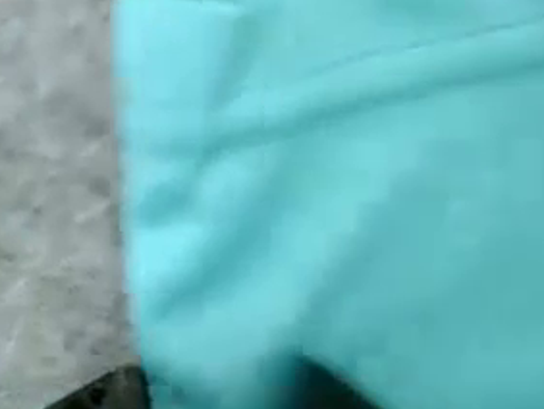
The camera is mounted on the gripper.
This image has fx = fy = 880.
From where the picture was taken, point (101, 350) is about 126 mm away.
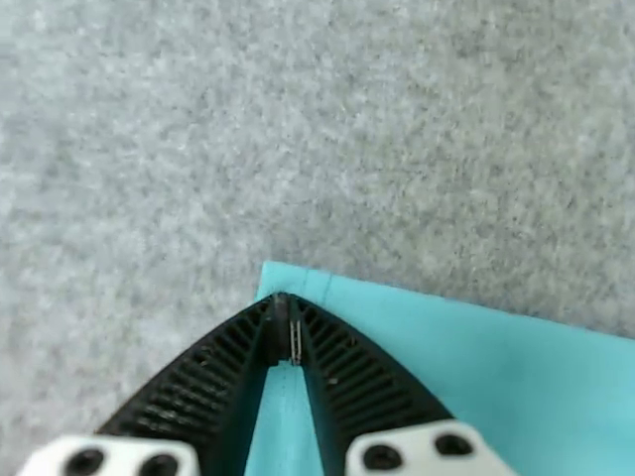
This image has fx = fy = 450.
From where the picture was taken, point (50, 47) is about 114 mm away.
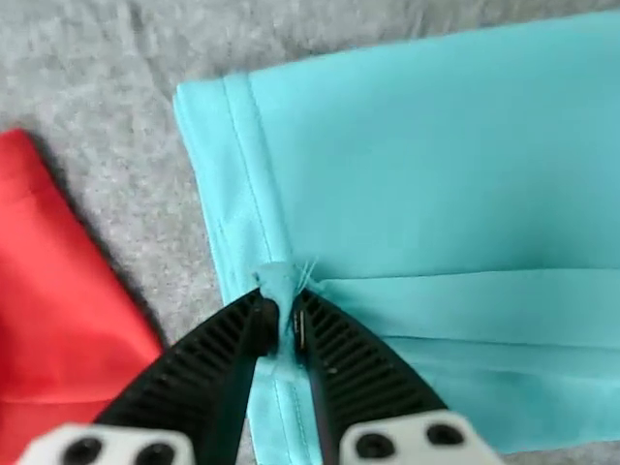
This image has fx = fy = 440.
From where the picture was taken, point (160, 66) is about 127 mm away.
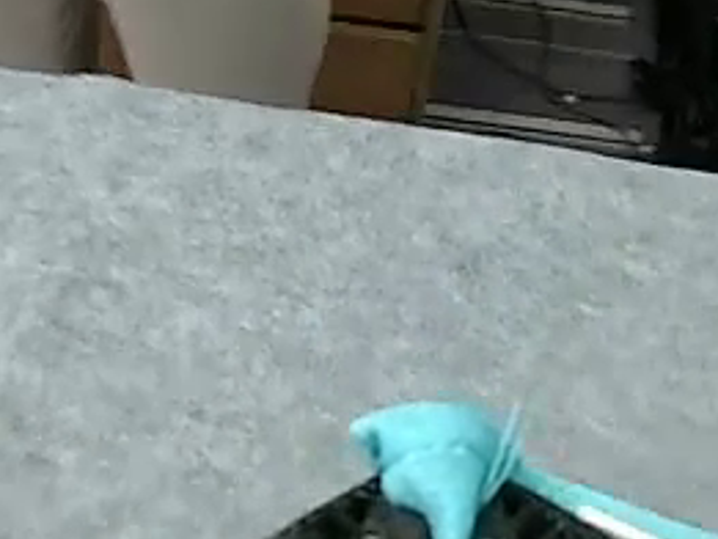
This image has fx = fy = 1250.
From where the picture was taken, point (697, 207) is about 531 mm away.
